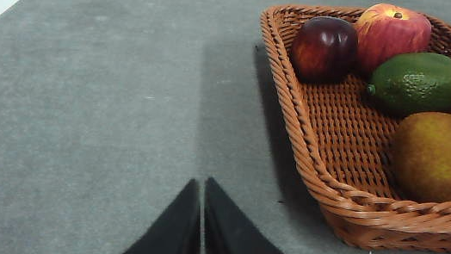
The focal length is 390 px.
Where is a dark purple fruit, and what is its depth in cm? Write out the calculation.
Pixel: (324, 49)
Opposite edges: (324, 16), (324, 83)
Size in the image = 83 - 16 = 67 px
Physical size: about 6.3 cm
Distance from the camera = focal length * physical size / size in the image = 390 * 6.3 / 67 = 36.7 cm
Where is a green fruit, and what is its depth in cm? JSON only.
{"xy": [418, 83], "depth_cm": 31.8}
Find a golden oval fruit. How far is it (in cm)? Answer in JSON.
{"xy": [435, 157], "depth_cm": 24.1}
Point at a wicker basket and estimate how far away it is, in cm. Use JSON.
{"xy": [369, 147], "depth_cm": 30.9}
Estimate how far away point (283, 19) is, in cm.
42.1
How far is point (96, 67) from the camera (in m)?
0.416
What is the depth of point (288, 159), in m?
0.306
